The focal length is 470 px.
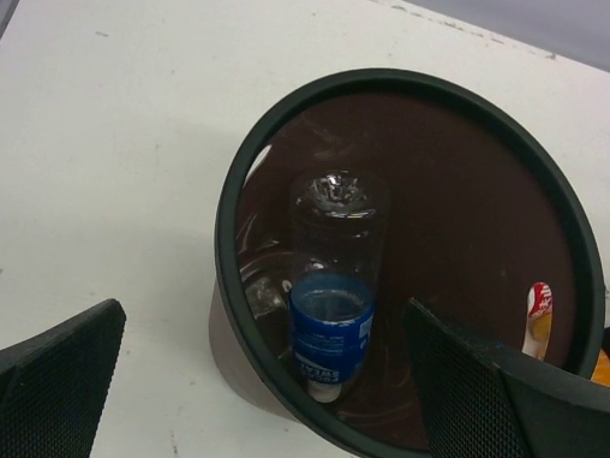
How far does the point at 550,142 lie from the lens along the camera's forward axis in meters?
0.623

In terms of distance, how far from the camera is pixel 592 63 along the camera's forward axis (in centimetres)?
71.1

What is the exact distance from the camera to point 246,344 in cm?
18.3

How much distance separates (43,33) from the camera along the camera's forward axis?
1.576 feet

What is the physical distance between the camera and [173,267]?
0.430 meters

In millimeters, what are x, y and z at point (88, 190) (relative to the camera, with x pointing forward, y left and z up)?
(434, 205, 36)

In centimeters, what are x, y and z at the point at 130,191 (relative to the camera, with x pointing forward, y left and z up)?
(44.5, 16.8, 3.6)

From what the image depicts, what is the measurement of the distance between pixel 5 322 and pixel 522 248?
396 mm

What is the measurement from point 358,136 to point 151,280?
24.4cm

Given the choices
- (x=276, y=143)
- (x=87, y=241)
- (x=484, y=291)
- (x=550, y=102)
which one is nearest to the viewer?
(x=276, y=143)

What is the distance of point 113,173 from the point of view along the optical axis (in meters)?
0.447

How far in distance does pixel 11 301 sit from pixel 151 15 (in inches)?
13.41

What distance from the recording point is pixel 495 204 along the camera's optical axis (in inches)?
11.18

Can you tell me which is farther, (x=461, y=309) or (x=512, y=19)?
(x=512, y=19)

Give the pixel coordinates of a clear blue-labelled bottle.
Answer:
[332, 332]

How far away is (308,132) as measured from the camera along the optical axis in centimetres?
25.5

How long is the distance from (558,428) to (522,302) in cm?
23.2

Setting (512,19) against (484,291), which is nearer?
(484,291)
